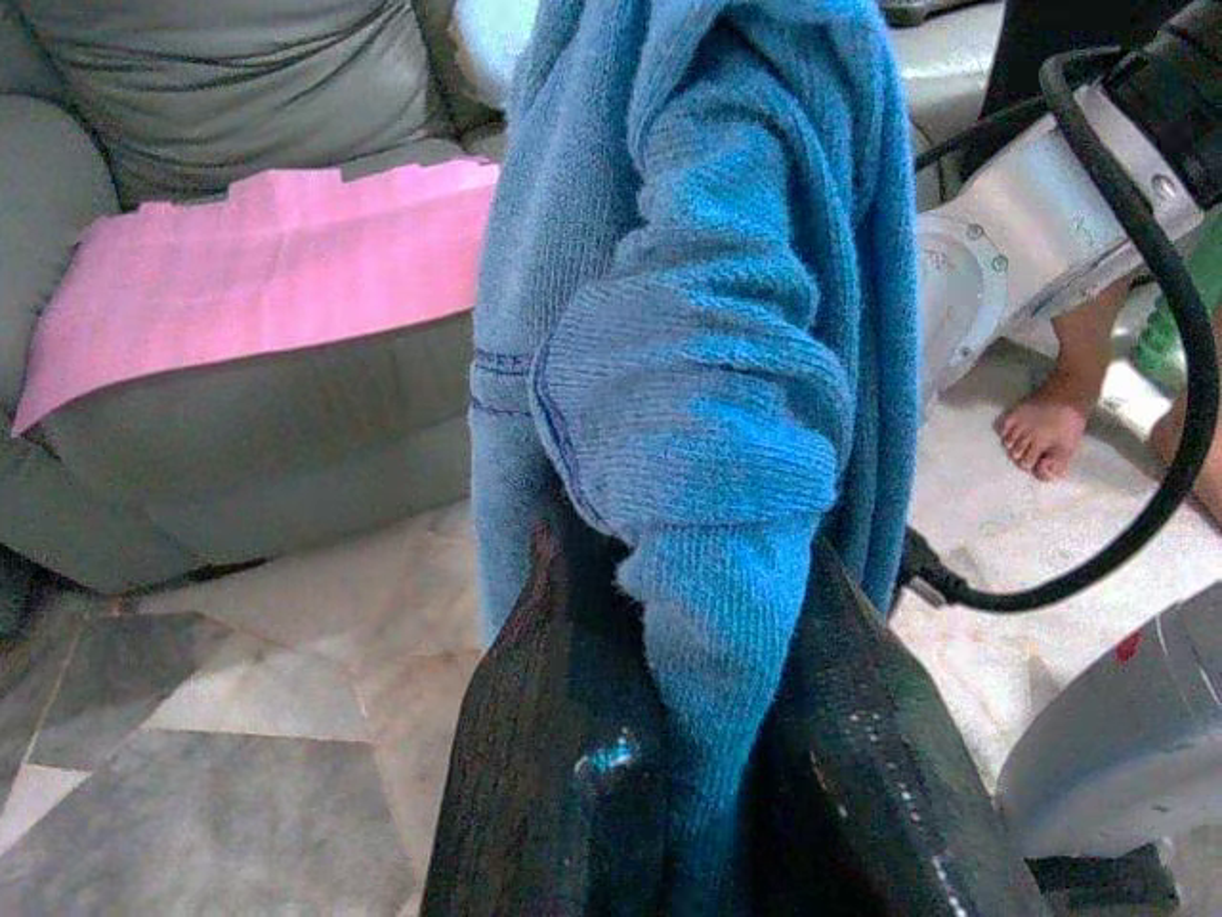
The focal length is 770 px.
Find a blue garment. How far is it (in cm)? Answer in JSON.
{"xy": [697, 306], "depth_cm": 6.6}
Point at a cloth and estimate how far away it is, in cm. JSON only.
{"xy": [312, 258], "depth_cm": 88.2}
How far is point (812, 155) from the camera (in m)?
0.075
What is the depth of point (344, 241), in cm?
90.6
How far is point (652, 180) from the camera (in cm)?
7.8
